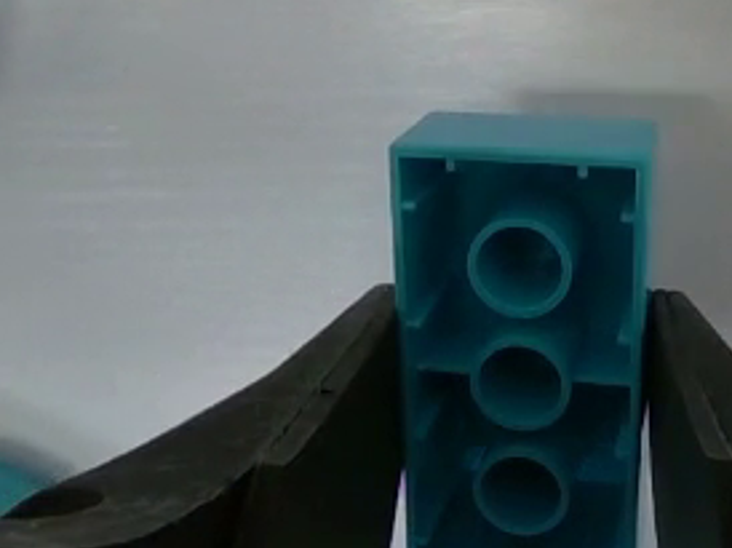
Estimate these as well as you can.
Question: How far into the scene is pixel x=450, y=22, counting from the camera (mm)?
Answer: 174

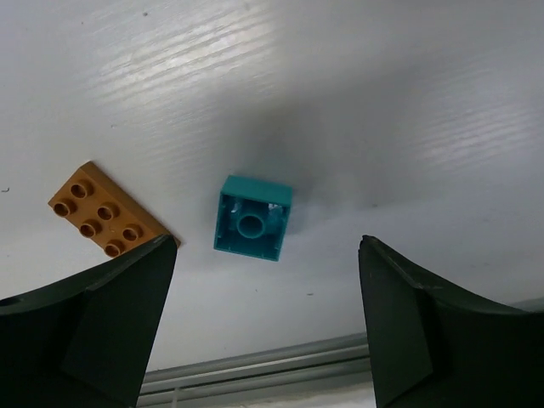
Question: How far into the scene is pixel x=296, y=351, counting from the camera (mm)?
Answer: 221

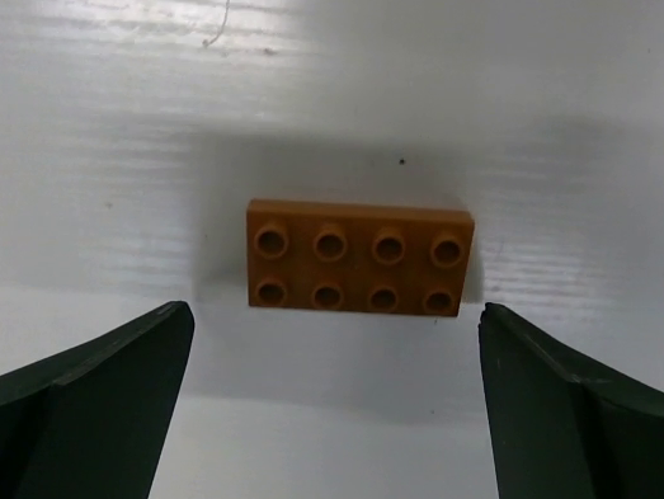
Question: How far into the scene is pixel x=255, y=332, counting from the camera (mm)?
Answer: 164

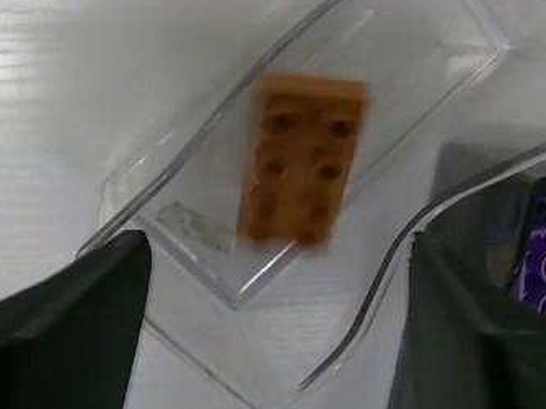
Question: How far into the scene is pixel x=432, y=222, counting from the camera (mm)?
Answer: 252

